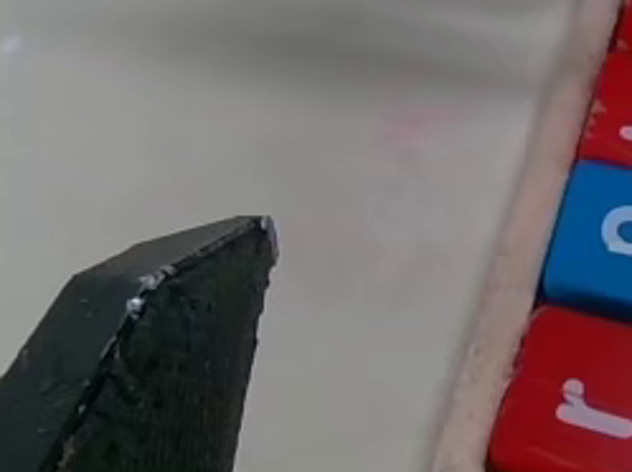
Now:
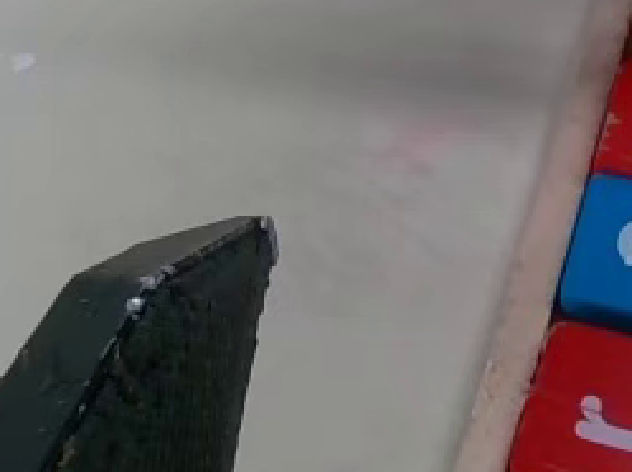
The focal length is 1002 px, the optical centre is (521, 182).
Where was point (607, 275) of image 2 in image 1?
[591, 260]
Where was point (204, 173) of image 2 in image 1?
[190, 158]
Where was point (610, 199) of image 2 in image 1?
[594, 185]
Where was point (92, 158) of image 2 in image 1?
[79, 142]
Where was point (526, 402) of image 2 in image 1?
[508, 385]
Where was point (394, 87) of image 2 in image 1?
[381, 75]
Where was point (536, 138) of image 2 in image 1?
[522, 126]
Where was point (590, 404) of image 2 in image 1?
[571, 388]
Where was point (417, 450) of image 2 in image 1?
[399, 432]
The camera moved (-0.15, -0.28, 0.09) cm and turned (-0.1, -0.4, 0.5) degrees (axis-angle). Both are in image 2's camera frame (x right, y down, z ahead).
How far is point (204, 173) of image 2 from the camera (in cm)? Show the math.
Same point in image 1: (190, 158)
Lens distortion: small
Without the rotation = (190, 158) rotated by (0.1, 0.4, -0.5) degrees = (198, 159)
Parallax in y = 159 − 173 = -14 px
Pixels from centre = 159 − 182 = -23 px
Depth = (focal length × move down − pixels from centre × move ahead) / parallax = (1002 × (-0.28) − (-23) × 0.09) / (-14) = (-280.56 − (-2.07)) / (-14) = -278.49 / (-14) = 19.9 cm
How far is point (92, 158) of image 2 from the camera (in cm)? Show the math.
Same point in image 1: (79, 142)
Lens distortion: small
Without the rotation = (79, 142) rotated by (0.1, 0.4, -0.5) degrees = (87, 144)
Parallax in y = 144 − 158 = -14 px
Pixels from centre = 144 − 182 = -38 px
Depth = (focal length × move down − pixels from centre × move ahead) / parallax = (1002 × (-0.28) − (-38) × 0.09) / (-14) = (-280.56 − (-3.42)) / (-14) = -277.14 / (-14) = 19.8 cm
